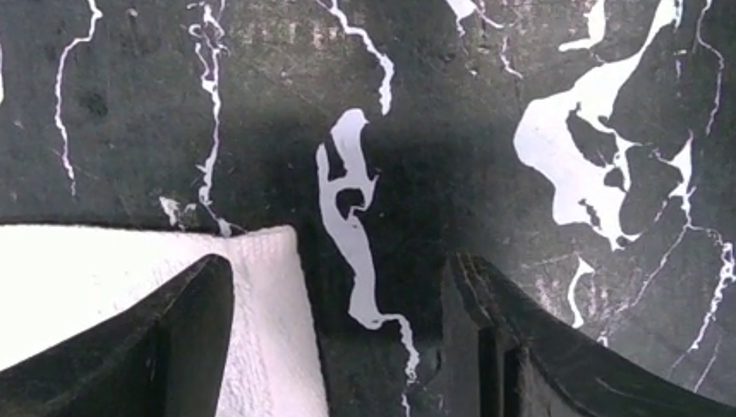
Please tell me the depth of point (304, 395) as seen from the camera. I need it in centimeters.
~18.5 cm
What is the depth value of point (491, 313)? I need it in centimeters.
~10.9 cm
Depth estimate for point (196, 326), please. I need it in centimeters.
~12.3 cm
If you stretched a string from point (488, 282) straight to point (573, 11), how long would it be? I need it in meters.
~0.071 m
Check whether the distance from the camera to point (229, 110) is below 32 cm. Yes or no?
Yes
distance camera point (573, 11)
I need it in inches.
~6.3 in
